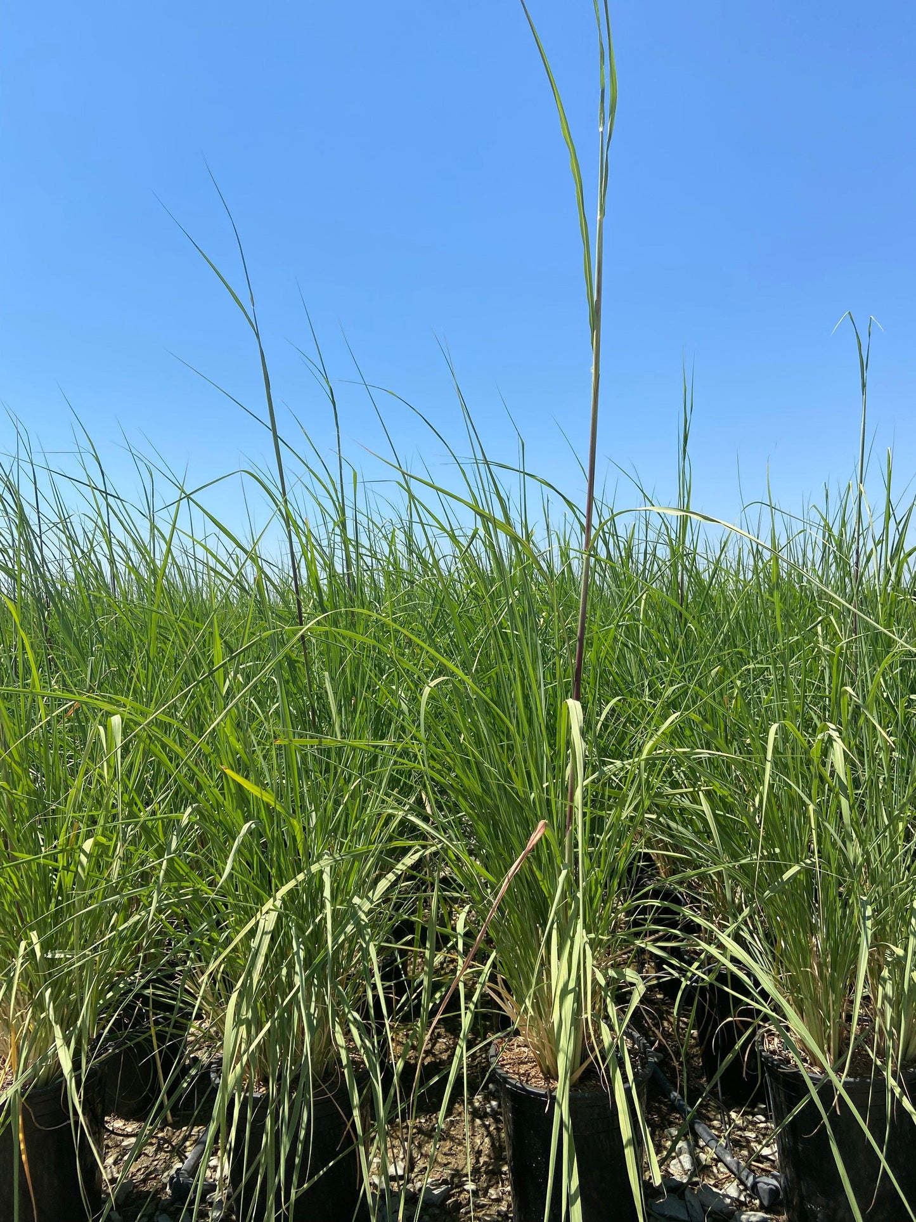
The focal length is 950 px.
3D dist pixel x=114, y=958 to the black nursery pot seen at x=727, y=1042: 740mm
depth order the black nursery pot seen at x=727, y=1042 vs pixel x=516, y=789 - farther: the black nursery pot seen at x=727, y=1042
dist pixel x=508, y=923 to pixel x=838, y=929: 331mm
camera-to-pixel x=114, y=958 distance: 1008mm
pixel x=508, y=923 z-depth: 966mm
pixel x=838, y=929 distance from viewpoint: 953mm
